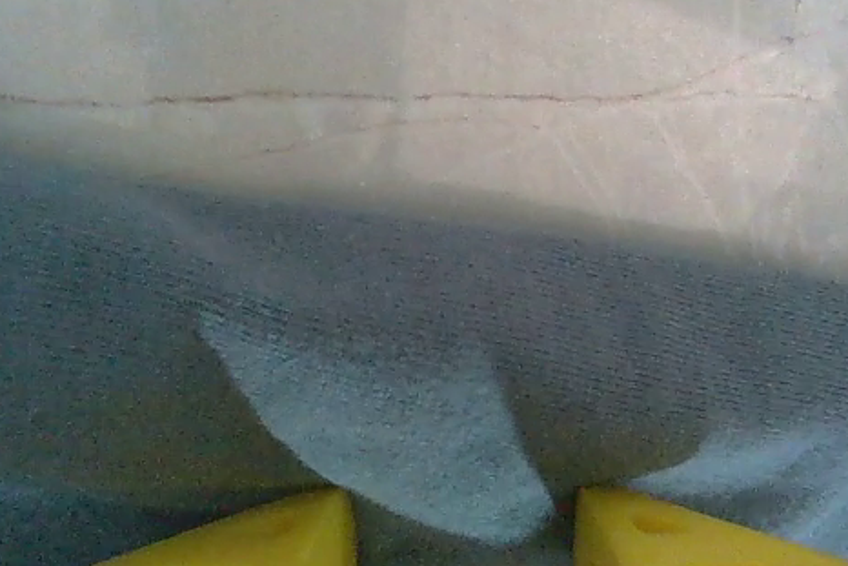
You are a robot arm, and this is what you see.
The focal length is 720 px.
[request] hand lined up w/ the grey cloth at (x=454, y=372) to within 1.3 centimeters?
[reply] no
